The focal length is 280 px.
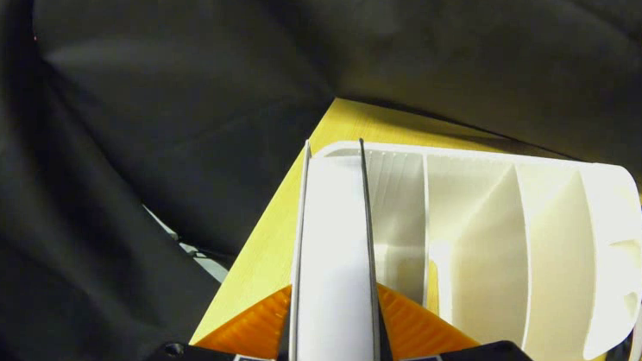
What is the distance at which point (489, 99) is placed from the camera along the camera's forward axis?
30.4 cm

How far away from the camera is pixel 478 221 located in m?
0.244

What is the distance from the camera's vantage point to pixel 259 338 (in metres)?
0.087

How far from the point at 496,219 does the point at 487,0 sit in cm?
24.7

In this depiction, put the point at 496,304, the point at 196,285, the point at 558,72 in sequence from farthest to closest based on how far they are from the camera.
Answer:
1. the point at 196,285
2. the point at 558,72
3. the point at 496,304

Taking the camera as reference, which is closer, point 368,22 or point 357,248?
point 357,248

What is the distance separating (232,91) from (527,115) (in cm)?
43.0

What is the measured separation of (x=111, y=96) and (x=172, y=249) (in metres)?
0.361

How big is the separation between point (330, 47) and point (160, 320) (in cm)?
83.4

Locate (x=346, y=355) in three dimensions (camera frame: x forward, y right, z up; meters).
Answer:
(0.088, 0.009, -0.078)

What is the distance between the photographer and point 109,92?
27.5cm

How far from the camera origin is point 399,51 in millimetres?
296

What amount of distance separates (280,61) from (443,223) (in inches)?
12.94

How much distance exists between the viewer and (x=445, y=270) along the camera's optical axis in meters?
0.288

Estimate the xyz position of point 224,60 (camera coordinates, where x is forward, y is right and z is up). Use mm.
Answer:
(334, -136, 187)

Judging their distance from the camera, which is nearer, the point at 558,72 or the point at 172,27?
the point at 558,72

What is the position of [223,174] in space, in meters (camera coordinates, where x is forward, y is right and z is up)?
(0.478, -0.177, 0.012)

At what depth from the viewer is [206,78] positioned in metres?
0.341

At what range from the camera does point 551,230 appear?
0.697 ft

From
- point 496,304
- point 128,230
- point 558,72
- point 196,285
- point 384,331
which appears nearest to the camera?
point 384,331

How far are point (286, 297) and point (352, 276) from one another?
33 mm

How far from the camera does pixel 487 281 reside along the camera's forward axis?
0.671 ft

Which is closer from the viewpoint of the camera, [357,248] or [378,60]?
[357,248]
